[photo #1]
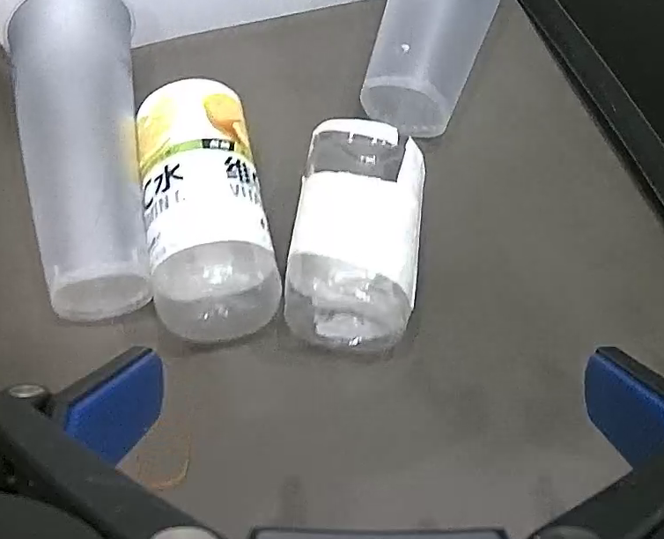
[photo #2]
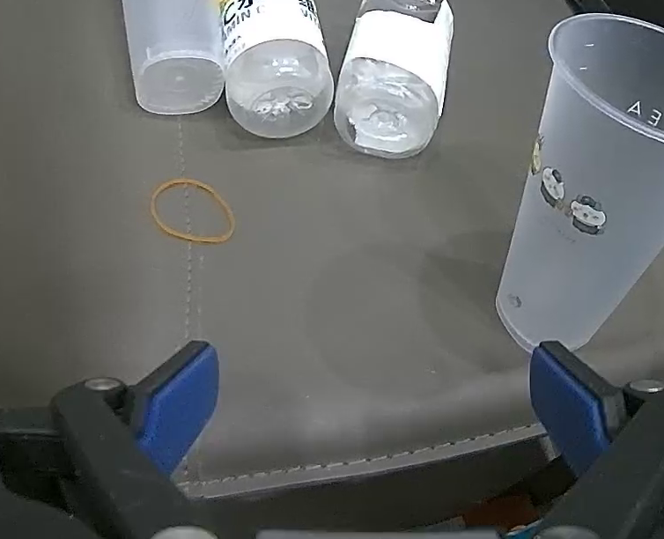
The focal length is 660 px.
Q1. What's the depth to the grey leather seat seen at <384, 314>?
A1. 310mm

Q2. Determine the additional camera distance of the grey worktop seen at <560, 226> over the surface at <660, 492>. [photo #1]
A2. 278mm

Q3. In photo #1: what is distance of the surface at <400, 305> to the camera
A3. 280mm

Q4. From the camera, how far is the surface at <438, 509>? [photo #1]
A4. 271mm

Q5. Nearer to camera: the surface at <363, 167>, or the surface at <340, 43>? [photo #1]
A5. The surface at <363, 167>

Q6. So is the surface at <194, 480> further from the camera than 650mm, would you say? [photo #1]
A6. No

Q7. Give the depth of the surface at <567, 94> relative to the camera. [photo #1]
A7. 403mm

